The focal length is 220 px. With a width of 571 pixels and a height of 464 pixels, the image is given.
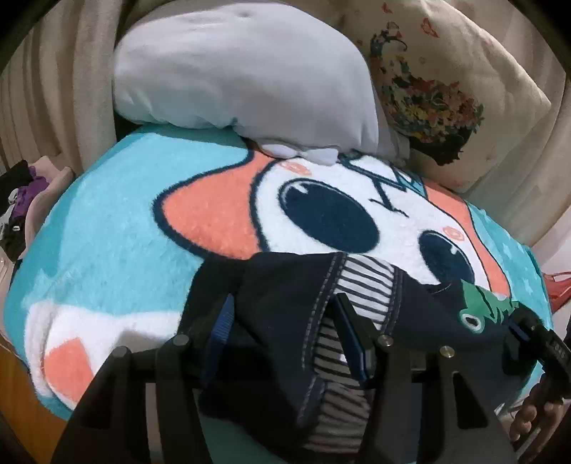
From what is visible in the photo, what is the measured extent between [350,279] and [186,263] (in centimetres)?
10.5

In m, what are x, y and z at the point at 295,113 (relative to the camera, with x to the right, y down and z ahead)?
(0.012, -0.136, 0.205)

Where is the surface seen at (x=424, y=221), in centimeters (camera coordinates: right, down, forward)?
(18.4, -2.6, 24.3)

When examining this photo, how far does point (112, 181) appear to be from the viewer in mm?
159

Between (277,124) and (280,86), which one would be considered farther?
(277,124)

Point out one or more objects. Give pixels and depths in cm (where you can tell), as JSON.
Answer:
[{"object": "navy pants", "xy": [286, 343]}, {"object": "teal cartoon blanket", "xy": [118, 221], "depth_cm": 13.6}]

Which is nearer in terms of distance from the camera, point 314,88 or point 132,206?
point 132,206

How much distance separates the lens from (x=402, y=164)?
322mm

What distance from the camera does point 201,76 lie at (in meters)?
0.16

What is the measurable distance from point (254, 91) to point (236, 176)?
9.1cm

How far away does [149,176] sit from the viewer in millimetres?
174

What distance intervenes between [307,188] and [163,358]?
0.20 meters

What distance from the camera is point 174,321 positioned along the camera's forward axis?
0.368 feet

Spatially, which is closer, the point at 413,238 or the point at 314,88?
the point at 314,88

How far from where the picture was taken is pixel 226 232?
0.519ft

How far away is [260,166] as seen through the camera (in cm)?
22.5

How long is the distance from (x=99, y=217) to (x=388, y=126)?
14.48 inches

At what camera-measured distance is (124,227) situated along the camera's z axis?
135mm
